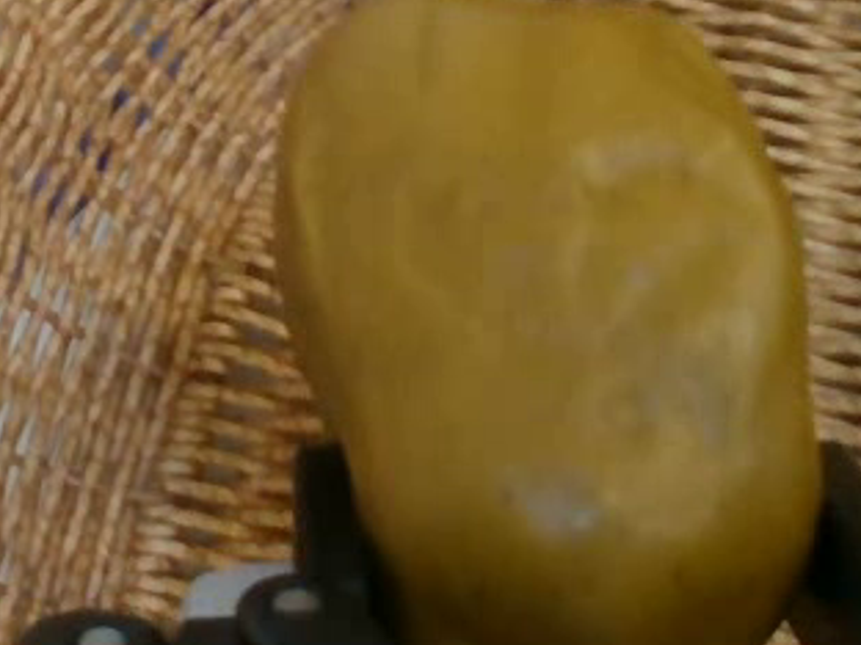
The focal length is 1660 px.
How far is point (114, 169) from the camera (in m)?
0.275
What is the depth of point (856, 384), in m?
0.262
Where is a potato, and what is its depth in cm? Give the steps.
Position in the image: (542, 252)
Edge pixels: (313, 382), (805, 339)
Size in pixels = sqrt((805 - 313)**2 + (382 - 339)**2) = 494 px
Real size ~ 4.7 cm
Depth = focal length * real size / size in pixels = 1660 * 4.7 / 494 = 15.8 cm
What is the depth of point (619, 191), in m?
0.157
